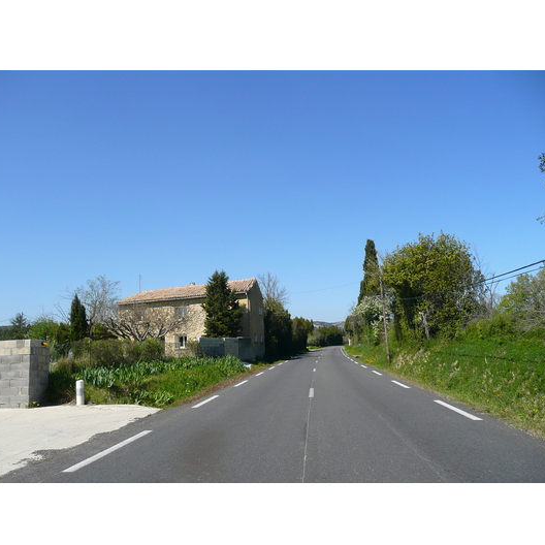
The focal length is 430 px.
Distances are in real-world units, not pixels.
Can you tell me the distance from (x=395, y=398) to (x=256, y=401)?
3.59 metres

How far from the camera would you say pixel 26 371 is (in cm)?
1063

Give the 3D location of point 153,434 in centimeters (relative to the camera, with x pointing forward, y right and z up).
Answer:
(736, -206, -279)

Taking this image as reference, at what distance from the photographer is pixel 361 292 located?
5455cm

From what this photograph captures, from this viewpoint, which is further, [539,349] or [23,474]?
[539,349]

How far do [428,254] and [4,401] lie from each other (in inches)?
835

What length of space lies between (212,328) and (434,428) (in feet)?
98.6

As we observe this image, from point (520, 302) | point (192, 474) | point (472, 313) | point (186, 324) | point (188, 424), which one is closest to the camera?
point (192, 474)

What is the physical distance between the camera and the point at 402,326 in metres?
26.6

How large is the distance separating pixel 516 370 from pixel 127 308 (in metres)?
33.8

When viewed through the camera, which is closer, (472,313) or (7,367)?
(7,367)

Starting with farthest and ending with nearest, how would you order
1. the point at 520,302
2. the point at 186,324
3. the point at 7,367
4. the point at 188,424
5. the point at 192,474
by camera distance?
the point at 186,324
the point at 520,302
the point at 7,367
the point at 188,424
the point at 192,474

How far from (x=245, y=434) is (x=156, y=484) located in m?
2.62

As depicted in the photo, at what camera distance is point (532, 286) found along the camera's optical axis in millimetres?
15554

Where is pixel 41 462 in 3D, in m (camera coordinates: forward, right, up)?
(5.65, -3.08, -2.54)

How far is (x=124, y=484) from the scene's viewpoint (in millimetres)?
4585

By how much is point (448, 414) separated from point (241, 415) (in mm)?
4159

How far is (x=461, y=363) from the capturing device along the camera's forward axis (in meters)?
14.6

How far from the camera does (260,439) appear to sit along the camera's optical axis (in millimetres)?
6622

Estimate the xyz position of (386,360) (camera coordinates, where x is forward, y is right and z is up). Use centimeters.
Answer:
(2681, 706, -547)

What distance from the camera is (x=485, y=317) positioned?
2045 centimetres

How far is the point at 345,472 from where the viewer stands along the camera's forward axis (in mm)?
4826
